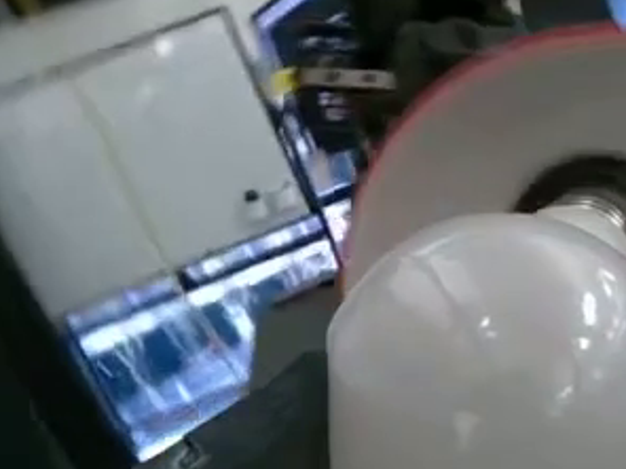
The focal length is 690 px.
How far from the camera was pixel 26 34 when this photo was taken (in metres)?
3.219

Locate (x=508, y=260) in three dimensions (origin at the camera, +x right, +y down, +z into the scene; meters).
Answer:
(0.028, 0.004, 0.096)

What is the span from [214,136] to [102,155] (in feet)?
1.527

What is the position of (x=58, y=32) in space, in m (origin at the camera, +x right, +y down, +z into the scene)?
(-1.062, -0.861, 3.226)

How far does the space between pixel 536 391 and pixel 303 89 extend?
304 millimetres

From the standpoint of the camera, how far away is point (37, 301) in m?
0.654

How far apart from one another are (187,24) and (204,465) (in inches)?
123.60

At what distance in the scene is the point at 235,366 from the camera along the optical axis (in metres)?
3.220

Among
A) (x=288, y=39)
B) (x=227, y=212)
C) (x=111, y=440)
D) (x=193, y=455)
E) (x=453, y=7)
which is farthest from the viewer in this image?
(x=227, y=212)

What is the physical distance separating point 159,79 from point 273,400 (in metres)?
3.110

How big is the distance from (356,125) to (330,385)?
0.299 m

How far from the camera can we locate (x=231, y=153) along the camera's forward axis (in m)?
3.055

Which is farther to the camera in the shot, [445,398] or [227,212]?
[227,212]

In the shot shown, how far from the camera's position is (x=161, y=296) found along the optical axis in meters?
3.190

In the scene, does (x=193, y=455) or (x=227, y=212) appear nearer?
(x=193, y=455)

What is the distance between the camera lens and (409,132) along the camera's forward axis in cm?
16.1

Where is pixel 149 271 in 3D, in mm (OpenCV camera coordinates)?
(-688, 164, 3158)

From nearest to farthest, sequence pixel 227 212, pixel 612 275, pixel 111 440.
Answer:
pixel 612 275 < pixel 111 440 < pixel 227 212

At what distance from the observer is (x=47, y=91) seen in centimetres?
309.0

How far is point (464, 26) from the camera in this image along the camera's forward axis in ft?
1.208

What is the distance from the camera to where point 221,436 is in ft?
0.252

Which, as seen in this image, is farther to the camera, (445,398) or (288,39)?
(288,39)
